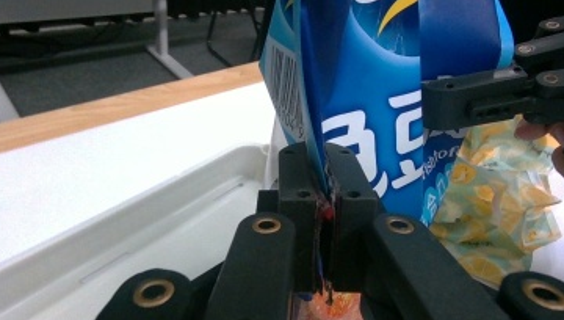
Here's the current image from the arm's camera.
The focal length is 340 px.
**Work out whether the surface at 375,171 or the surface at 154,107 is the more distant one.**
the surface at 154,107

**How far does the surface at 169,8 lie from the point of view of this shot?**
222.7cm

**how far away is the surface at 472,113 from the camera in this shot**
14.6cm

**Compute the depth of the surface at 343,80 in camera coordinates.**
11.3cm

**Distance of the surface at 331,115 from the lens?**
11.2cm

**What's the camera's distance to the surface at 33,50?**
162.6cm

